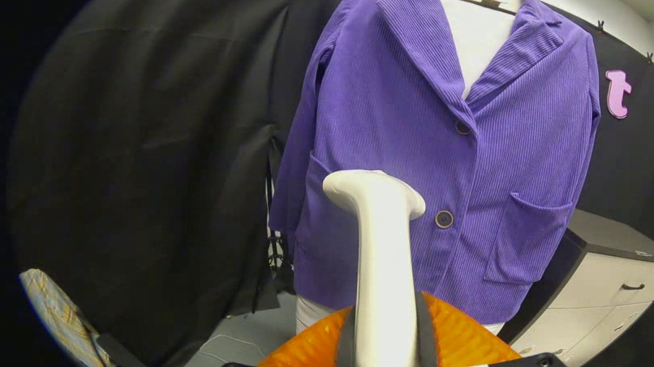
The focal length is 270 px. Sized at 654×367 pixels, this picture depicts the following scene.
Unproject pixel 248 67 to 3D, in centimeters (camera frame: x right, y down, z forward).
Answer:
(-32.8, -50.8, 91.3)

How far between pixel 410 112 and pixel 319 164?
0.132m

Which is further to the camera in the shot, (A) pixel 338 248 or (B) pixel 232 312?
(B) pixel 232 312

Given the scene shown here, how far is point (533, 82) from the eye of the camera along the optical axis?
24.4cm

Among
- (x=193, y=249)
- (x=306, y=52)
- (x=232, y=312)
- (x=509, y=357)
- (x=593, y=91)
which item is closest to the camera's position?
(x=509, y=357)

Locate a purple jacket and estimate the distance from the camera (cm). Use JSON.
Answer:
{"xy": [431, 141], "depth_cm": 29.2}

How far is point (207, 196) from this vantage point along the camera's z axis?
90.4 cm

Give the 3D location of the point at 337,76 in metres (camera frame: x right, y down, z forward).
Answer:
(0.006, -0.156, 0.314)

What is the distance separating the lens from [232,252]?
1.076m

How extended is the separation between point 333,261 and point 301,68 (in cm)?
97.7

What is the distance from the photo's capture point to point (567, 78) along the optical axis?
231 millimetres

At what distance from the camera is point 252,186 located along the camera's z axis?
111.0cm

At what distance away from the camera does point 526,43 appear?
0.241 metres

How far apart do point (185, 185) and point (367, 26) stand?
0.761 m

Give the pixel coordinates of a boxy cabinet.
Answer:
(610, 278)

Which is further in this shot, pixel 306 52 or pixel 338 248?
pixel 306 52

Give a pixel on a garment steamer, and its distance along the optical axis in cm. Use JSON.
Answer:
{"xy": [382, 278], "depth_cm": 11.9}

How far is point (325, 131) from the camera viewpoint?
32.6 cm

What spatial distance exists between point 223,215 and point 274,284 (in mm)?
581

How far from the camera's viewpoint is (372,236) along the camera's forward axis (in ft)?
0.473
